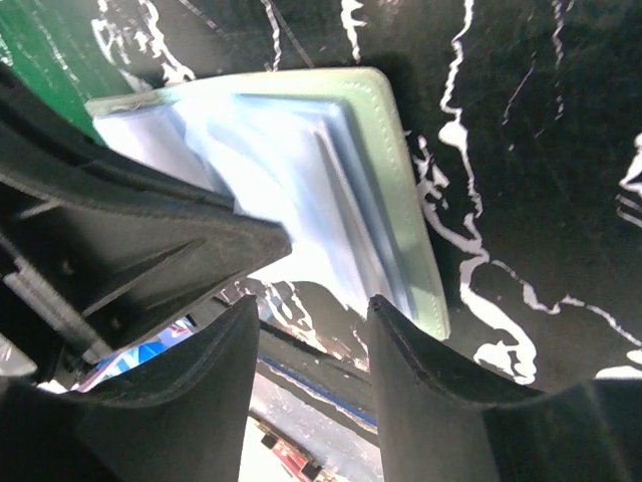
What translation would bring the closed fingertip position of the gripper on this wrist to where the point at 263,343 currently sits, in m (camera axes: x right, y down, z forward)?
(-0.042, 0.071, 0.233)

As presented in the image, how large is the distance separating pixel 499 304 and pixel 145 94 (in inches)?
6.16

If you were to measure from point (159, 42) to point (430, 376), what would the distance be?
0.470 feet

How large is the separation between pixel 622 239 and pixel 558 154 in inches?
1.01

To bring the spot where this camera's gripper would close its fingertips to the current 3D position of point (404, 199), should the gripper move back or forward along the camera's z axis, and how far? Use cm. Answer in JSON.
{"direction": "back", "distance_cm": 2.2}

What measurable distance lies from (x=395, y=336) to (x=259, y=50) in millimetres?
89

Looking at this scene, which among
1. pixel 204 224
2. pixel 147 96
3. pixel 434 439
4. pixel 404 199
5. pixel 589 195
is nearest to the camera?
pixel 434 439

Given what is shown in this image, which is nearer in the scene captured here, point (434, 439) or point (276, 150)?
point (434, 439)

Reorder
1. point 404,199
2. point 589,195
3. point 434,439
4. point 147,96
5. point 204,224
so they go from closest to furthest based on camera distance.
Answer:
point 434,439, point 589,195, point 404,199, point 204,224, point 147,96

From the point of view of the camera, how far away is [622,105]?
0.079m

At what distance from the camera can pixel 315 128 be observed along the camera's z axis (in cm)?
12.1

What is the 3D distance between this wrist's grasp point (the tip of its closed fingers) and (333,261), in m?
0.026

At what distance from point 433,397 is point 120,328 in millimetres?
134

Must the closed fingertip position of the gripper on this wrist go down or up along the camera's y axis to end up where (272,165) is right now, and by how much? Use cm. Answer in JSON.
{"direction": "up", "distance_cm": 4.4}

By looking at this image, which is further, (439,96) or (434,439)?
(439,96)

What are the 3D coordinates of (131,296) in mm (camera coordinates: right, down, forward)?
(-72, 21, 164)

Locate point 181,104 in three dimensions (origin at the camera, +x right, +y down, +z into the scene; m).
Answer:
(-0.051, -0.050, 0.159)

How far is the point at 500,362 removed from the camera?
0.166 metres

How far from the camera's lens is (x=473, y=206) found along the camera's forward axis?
0.119 metres

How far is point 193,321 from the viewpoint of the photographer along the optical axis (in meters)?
0.496

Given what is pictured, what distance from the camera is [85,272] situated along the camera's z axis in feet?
0.497

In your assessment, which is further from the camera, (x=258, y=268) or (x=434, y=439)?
(x=258, y=268)

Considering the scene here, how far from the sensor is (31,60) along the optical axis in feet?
0.786

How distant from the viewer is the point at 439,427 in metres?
0.065

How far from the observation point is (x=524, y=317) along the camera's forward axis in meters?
0.139

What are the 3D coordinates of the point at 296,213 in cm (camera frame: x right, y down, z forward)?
(-0.9, -1.0, 15.8)
